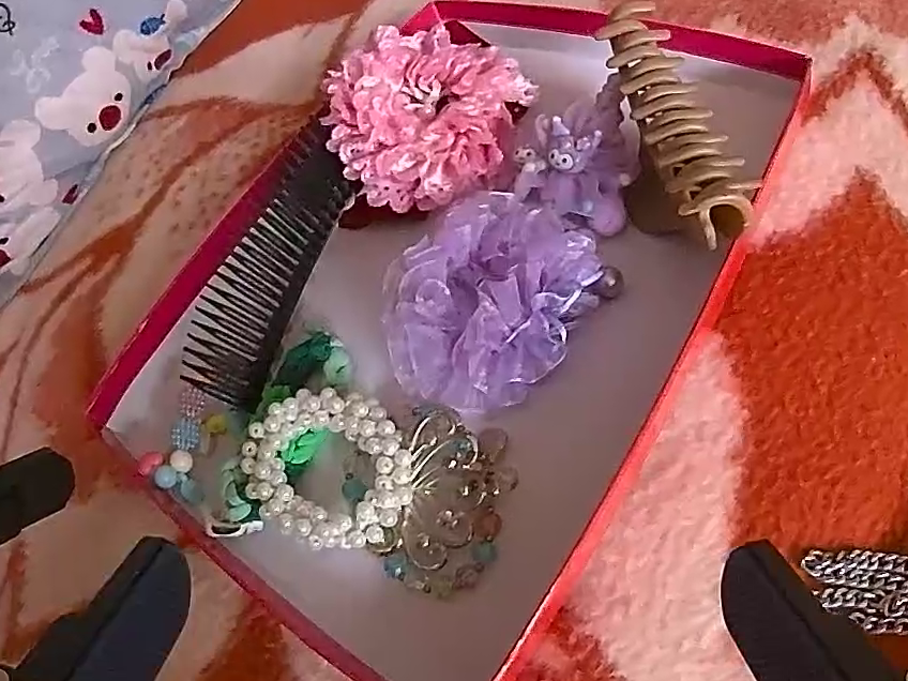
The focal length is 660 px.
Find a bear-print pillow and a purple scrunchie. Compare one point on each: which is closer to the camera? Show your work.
Bear-print pillow: at (5, 48), depth ≈ 33.2 cm
Purple scrunchie: at (481, 300), depth ≈ 21.5 cm
Comparison: 21.5 < 33.2
Closer: purple scrunchie
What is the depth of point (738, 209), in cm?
17.6
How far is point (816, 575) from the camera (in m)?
0.17
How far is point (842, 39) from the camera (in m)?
0.26
